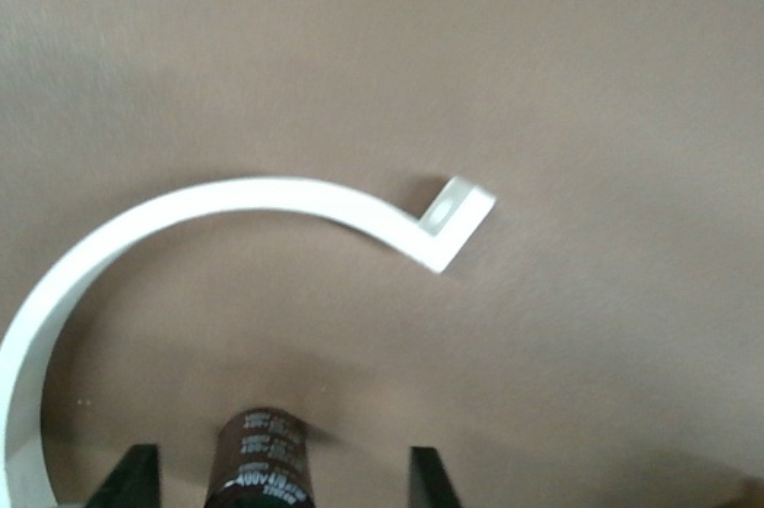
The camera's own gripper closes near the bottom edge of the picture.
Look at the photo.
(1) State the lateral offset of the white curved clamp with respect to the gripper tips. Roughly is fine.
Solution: left by 40 millimetres
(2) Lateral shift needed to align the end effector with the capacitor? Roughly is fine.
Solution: left by 4 millimetres
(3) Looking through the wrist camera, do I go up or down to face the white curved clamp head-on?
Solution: up
